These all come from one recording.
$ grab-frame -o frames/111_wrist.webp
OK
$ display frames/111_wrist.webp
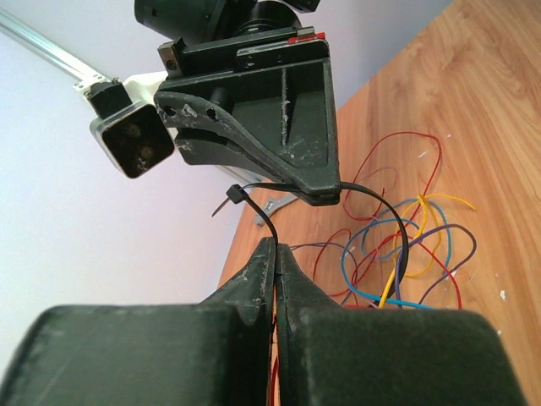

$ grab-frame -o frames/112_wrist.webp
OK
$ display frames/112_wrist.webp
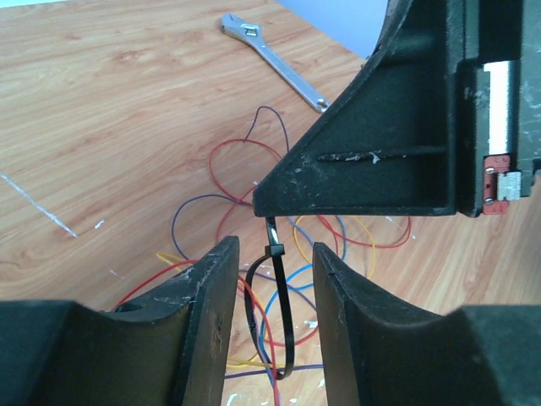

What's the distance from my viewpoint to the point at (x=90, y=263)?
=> 25.2cm.
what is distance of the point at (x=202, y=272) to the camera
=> 10.2cm.
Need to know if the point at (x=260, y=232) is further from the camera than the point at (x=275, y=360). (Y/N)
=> Y.
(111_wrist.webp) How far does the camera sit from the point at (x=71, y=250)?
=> 61.9cm.
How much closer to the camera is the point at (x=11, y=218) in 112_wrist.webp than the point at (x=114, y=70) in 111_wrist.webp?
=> 54.0cm.
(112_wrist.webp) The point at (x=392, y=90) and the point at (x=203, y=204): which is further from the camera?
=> The point at (x=203, y=204).
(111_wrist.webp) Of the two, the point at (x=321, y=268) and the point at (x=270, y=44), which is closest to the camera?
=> The point at (x=270, y=44).
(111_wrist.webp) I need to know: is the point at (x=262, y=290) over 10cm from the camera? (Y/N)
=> N.
